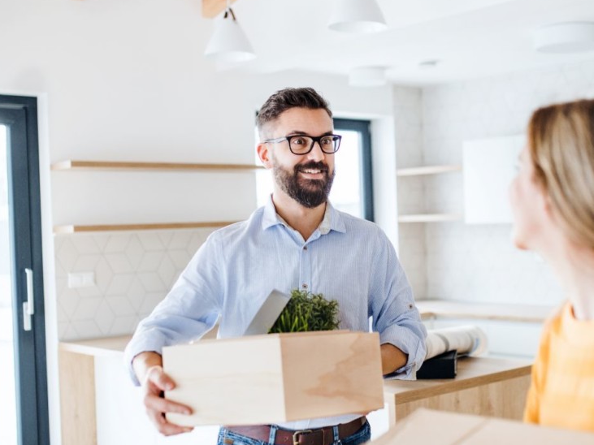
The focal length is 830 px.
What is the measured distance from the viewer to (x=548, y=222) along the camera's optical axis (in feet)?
3.37

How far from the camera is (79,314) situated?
4399 millimetres

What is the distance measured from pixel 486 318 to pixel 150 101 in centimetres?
235

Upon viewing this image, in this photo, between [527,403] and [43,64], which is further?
[43,64]

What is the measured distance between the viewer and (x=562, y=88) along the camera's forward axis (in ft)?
17.4

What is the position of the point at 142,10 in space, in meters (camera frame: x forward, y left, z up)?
(4.66, 0.85, 1.18)

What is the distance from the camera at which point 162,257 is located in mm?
4709

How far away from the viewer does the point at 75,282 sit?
4379 millimetres

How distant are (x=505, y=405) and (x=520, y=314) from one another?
5.98 feet

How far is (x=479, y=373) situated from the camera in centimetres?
296

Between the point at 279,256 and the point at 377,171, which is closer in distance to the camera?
the point at 279,256

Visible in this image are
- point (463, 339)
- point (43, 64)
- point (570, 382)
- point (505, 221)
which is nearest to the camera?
point (570, 382)

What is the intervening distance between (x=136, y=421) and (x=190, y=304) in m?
2.39

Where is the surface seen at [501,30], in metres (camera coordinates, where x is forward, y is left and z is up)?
(4.20, -1.05, 0.99)

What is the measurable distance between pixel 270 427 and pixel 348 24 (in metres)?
2.06

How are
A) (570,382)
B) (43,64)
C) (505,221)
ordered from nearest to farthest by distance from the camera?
1. (570,382)
2. (43,64)
3. (505,221)

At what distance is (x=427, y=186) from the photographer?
6256mm

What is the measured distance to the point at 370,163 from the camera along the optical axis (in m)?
6.18

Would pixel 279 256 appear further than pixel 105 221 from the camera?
No

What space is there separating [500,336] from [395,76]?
1950mm

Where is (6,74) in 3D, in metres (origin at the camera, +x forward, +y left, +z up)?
(4.20, 1.44, 0.73)

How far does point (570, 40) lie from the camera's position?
3.96 metres

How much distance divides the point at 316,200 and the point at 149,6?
3.11 m
